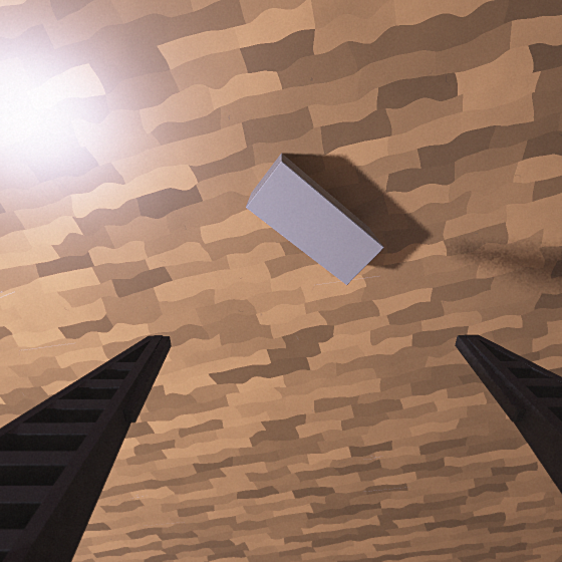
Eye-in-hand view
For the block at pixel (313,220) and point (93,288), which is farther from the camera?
Point (93,288) is the farther one.
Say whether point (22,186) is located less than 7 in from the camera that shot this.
no
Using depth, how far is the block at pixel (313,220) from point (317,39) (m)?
It's about 0.100 m.
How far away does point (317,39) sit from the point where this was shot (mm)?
Its depth is about 196 mm.
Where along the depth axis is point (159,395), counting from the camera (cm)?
It's about 30.9 cm away.
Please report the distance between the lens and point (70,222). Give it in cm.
Its depth is about 24.1 cm.
